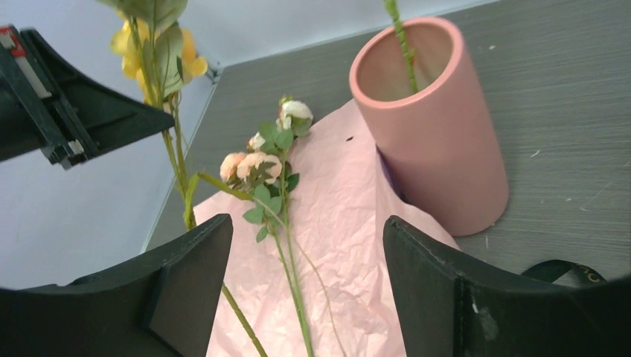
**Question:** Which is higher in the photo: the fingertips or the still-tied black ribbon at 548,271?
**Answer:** The fingertips.

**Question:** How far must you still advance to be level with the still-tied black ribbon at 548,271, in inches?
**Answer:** About 3in.

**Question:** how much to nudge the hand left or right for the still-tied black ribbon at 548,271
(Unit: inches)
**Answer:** Right 11in.

